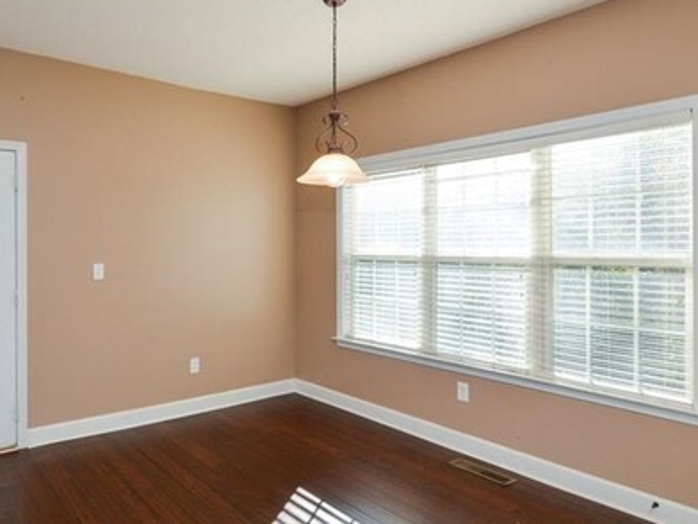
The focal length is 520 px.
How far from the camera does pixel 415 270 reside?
4245 mm

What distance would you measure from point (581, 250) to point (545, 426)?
1118 millimetres

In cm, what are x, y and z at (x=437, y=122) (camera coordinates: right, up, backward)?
(62, 103, -404)

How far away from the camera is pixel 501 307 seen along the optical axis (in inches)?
146

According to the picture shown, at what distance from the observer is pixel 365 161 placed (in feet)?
14.9

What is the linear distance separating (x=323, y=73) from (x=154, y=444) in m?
3.19

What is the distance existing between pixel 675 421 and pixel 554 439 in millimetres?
664

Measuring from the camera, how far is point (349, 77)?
4.38 m

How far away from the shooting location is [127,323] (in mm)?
4015

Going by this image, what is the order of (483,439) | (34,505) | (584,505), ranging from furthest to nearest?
(483,439)
(584,505)
(34,505)

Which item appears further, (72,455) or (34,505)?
(72,455)

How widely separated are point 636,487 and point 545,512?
503 mm

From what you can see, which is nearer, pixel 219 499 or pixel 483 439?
pixel 219 499

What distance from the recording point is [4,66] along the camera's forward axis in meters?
3.36

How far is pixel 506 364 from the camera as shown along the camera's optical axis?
367cm

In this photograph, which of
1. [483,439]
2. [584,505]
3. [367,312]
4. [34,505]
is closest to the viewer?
[34,505]

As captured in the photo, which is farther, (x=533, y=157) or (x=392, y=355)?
(x=392, y=355)

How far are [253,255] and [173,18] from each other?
2.34m

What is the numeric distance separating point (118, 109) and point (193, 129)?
687 millimetres

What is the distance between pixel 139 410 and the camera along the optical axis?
407 centimetres

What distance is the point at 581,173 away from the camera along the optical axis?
3.34 meters

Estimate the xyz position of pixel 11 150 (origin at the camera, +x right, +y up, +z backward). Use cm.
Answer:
(-240, 80, -338)

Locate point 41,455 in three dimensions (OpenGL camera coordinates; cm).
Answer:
(-216, -136, -334)
